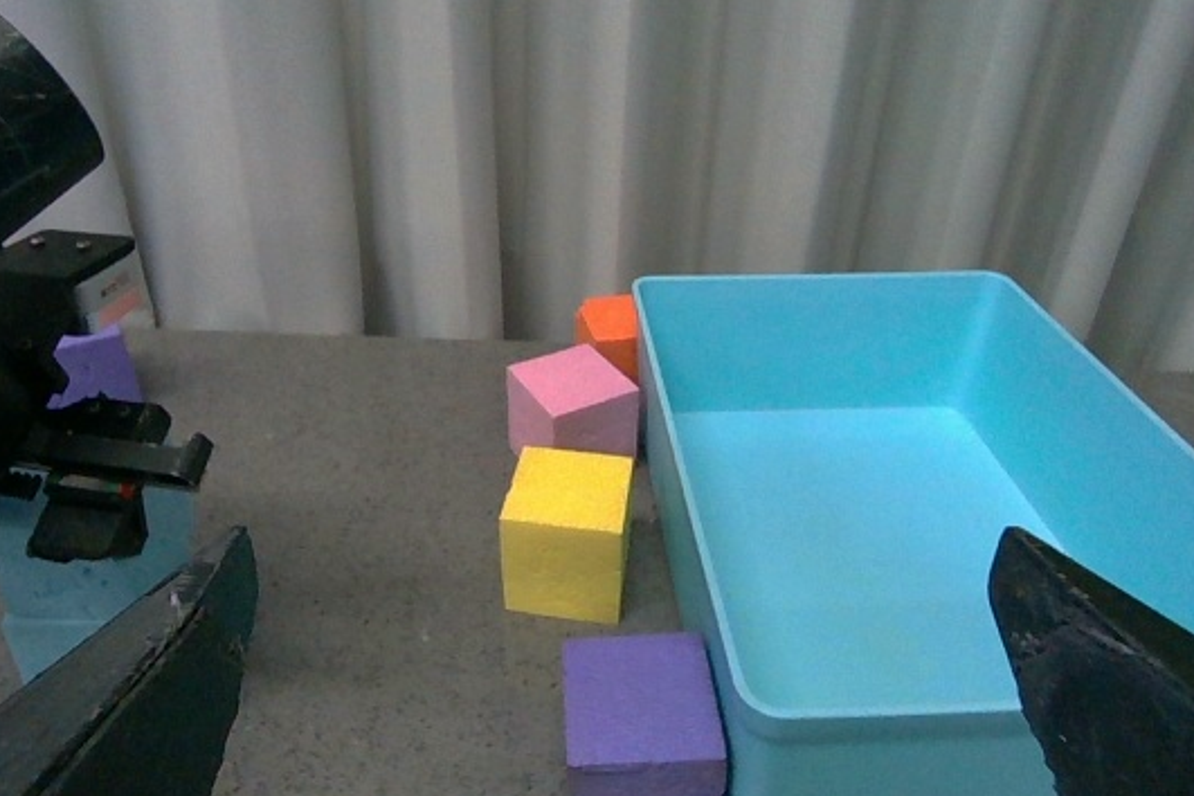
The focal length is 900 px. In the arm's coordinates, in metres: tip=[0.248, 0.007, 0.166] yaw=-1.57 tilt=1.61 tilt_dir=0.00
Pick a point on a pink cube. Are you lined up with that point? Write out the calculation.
Pink cube: pixel (567, 401)
Where the gripper would land if it went straight down: below the picture
Error right in the picture ≈ 0.006 m
Error up in the picture ≈ 0.361 m
Picture right, in the arm's axes = (cos(yaw), sin(yaw)) = (cos(-1.57), sin(-1.57)) = (0.001, -1.000)
Picture up, in the arm's axes = (-sin(yaw), cos(yaw)) = (1.000, 0.001)
Move = error right * picture right + error up * picture up = 0.006 * (0.001, -1.000) + 0.361 * (1.000, 0.001) = (0.361, -0.006) m
Goal = tip + move = (0.248, 0.007) + (0.361, -0.006) = (0.609, 0.001) m
Length of the move = sqrt(0.361^2 + (-0.006)^2) = 0.361 m
Lined up (within 0.02 m)? 0.361 >= 0.02, so no
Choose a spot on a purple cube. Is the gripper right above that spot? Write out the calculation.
Purple cube: pixel (644, 720)
Where the gripper would land if it went straight down: below the picture
Error right in the picture ≈ 0.028 m
Error up in the picture ≈ 0.153 m
Picture right, in the arm's axes = (cos(yaw), sin(yaw)) = (cos(-1.57), sin(-1.57)) = (0.001, -1.000)
Picture up, in the arm's axes = (-sin(yaw), cos(yaw)) = (1.000, 0.001)
Move = error right * picture right + error up * picture up = 0.028 * (0.001, -1.000) + 0.153 * (1.000, 0.001) = (0.153, -0.028) m
Goal = tip + move = (0.248, 0.007) + (0.153, -0.028) = (0.401, -0.021) m
Length of the move = sqrt(0.153^2 + (-0.028)^2) = 0.156 m
Lined up (within 0.02 m)? 0.156 >= 0.02, so no
